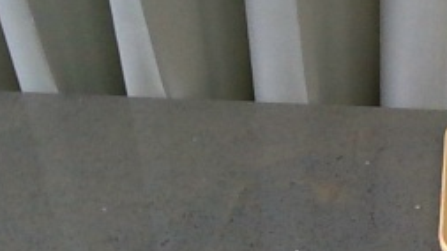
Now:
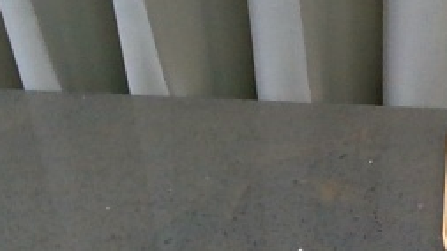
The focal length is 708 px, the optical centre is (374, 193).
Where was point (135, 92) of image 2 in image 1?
[132, 94]
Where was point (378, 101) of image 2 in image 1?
[376, 102]
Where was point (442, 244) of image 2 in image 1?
[438, 246]
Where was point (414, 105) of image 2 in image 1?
[411, 106]
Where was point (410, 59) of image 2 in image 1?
[407, 60]
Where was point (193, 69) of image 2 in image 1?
[190, 71]
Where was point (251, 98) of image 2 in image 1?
[248, 99]
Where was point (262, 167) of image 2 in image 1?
[259, 168]
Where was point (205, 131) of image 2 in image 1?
[203, 133]
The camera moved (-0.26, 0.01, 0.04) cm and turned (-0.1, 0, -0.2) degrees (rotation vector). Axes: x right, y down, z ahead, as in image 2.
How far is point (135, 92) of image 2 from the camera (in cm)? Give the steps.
Same point in image 1: (132, 94)
Lens distortion: small
Corrected for the turn = (132, 94) rotated by (0.1, 0, 0.2) degrees = (132, 92)
Disparity in x = 132 − 135 = -3 px, too small to triangulate
Depth ≈ 75.8 cm
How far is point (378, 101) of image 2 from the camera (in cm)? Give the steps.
Same point in image 1: (376, 102)
Lens distortion: small
Corrected for the turn = (376, 102) rotated by (0.1, 0, 0.2) degrees = (376, 101)
Disparity in x = 376 − 378 = -2 px, too small to triangulate
Depth ≈ 76.2 cm
